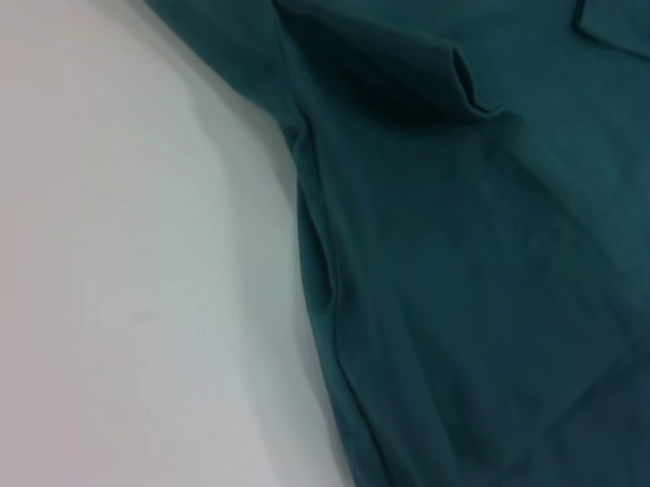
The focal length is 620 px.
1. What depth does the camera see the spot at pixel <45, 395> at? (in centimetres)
20.2 cm.
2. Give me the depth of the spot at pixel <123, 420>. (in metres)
0.204 m.
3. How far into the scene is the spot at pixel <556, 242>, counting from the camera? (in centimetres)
26.5 cm.
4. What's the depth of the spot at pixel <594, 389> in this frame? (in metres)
0.243 m.
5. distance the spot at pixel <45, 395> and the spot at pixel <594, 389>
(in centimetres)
20.0 cm.
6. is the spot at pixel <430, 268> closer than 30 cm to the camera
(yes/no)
Yes.
